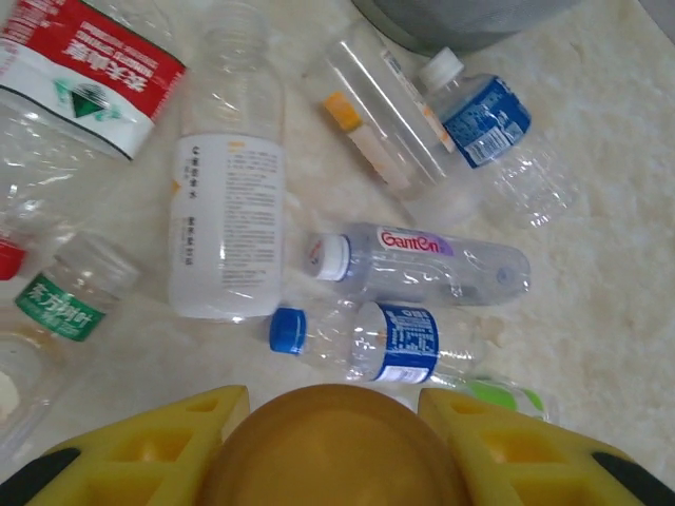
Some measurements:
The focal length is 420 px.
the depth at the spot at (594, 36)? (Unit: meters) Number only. 0.444
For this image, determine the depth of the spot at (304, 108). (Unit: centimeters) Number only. 30.9
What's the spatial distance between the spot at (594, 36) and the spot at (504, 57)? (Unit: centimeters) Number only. 14.0
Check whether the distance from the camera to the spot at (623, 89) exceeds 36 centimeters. yep
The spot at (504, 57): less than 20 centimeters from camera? nope
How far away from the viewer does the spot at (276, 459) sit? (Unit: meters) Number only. 0.062
